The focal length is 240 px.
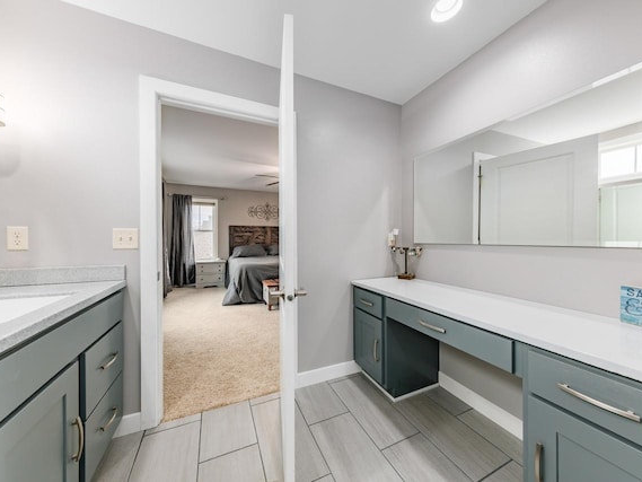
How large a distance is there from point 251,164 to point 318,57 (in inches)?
108

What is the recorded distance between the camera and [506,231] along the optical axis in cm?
151

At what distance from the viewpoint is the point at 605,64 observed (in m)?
1.15

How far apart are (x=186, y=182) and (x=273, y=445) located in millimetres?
5553

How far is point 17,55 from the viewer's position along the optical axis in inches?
46.1

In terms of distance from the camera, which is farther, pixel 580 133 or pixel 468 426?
pixel 468 426

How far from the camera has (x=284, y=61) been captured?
1.01 m

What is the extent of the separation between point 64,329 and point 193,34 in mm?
1709

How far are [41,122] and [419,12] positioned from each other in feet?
6.92

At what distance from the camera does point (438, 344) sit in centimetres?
190

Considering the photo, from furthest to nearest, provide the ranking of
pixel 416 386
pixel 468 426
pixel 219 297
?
pixel 219 297
pixel 416 386
pixel 468 426

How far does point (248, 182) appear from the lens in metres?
5.47

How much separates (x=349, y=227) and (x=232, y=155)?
262 centimetres

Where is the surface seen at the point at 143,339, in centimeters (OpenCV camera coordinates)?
(-104, 58, 138)

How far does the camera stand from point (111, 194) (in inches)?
52.5

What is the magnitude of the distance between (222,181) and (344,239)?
4333 millimetres

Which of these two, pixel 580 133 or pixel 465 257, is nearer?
pixel 580 133

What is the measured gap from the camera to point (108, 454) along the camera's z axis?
1230mm

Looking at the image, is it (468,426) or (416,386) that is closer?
(468,426)

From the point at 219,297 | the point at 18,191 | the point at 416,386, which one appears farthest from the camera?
the point at 219,297

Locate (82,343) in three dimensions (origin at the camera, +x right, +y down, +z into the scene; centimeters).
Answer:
(-97, 42, 94)

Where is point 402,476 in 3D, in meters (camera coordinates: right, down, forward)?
(0.38, 1.12, 1.17)

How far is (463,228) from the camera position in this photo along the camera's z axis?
1.76 meters
